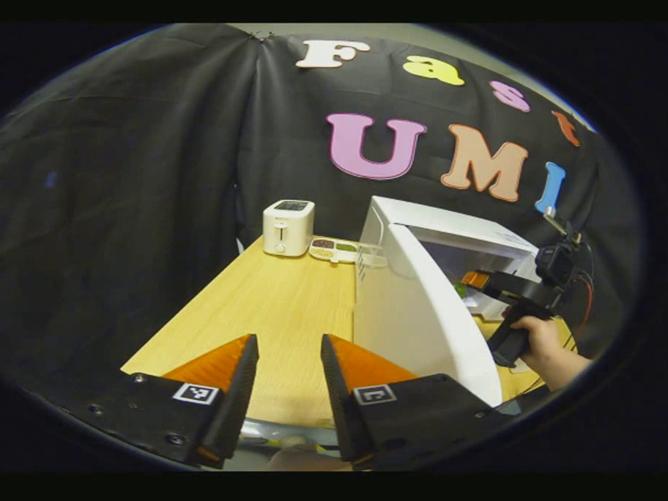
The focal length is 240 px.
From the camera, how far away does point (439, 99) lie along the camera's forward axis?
21.88 inches

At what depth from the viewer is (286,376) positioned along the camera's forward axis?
291 millimetres

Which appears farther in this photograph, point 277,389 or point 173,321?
point 173,321

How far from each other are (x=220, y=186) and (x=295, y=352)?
2.062 ft

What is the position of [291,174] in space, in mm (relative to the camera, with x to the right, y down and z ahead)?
(-137, -296, 752)

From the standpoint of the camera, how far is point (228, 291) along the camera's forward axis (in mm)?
442

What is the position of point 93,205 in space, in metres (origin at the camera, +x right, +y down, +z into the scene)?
(-0.482, -0.110, 0.274)

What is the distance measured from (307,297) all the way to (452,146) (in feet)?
2.261

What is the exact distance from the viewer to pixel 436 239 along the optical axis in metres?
0.361

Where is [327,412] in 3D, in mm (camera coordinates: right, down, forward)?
(5, 247, 243)

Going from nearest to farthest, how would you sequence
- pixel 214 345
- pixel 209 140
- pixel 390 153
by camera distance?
pixel 214 345 < pixel 209 140 < pixel 390 153

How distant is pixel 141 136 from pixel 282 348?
594 mm

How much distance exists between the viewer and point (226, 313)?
1.255ft

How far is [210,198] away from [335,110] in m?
0.523

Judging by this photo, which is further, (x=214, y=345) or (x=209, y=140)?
(x=209, y=140)

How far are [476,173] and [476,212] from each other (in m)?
0.157

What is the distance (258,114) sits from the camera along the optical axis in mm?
640

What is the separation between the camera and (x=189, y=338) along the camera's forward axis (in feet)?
0.987

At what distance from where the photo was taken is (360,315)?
1.347ft

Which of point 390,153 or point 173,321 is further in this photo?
point 390,153

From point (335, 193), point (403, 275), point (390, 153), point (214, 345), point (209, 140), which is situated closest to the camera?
point (403, 275)

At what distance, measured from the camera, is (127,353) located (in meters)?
0.408

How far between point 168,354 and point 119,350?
1.256 ft
